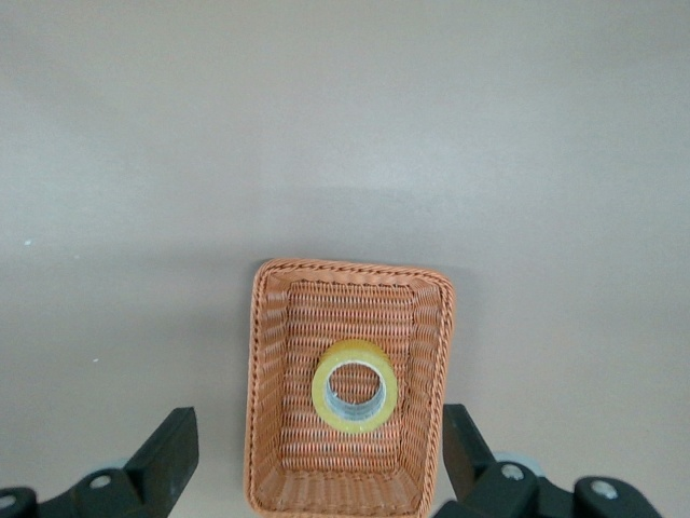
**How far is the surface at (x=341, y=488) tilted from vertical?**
Around 21 deg.

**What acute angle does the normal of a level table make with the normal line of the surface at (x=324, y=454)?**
Around 1 deg.

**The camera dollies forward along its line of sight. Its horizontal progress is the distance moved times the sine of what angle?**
Around 6 deg.

